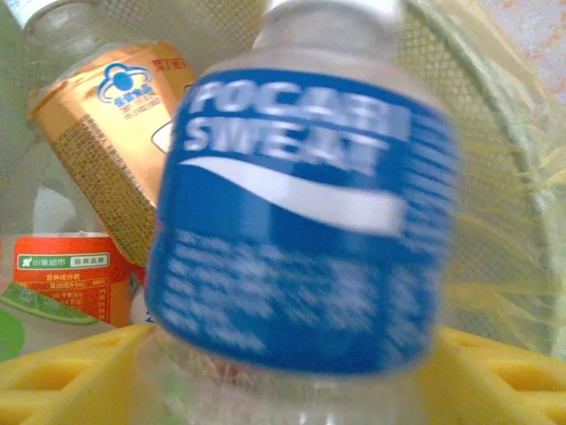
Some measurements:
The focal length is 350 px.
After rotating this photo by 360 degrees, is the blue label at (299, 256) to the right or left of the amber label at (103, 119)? right
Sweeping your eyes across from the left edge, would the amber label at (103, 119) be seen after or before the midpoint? before
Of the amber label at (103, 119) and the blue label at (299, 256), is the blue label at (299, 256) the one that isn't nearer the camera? no
